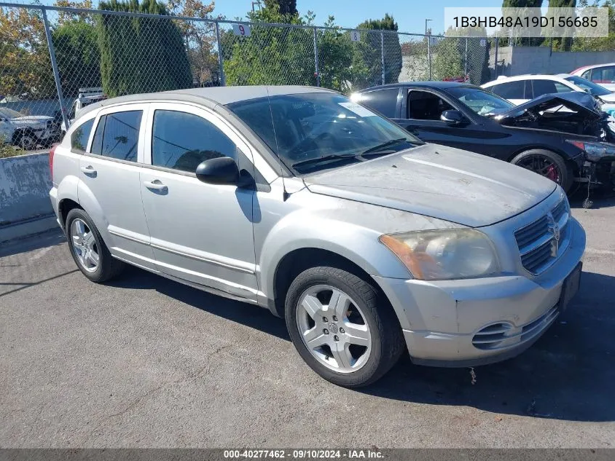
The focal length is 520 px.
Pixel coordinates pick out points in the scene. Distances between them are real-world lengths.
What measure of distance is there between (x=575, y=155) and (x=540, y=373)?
410 cm

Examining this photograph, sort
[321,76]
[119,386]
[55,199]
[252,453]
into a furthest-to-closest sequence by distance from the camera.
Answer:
[321,76]
[55,199]
[119,386]
[252,453]

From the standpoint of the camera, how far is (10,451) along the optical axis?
283 cm

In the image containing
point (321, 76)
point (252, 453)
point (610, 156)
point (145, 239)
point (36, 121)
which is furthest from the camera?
point (321, 76)

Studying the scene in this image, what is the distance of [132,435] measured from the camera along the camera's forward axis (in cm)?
288

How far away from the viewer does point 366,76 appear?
14142 millimetres

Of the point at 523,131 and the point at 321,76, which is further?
the point at 321,76

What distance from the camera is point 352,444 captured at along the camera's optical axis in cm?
268

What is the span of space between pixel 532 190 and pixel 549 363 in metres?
1.09

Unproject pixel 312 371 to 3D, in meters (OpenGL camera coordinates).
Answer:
(0.03, -0.92, -3.39)

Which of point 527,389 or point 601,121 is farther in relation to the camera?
point 601,121

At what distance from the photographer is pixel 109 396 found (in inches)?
128

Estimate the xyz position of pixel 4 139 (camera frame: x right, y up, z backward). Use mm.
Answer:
(-4483, 1345, -7606)

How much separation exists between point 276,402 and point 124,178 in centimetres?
230

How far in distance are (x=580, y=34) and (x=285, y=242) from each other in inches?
1786

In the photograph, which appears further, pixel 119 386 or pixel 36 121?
pixel 36 121

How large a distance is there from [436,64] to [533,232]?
16.6 meters

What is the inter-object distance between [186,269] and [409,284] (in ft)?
6.29

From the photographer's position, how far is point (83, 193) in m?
4.74

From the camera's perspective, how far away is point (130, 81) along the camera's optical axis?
10935 mm

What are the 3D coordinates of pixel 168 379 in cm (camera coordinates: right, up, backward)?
(-92, -99, -341)

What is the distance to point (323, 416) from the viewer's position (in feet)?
9.60

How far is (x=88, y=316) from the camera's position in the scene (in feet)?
14.6
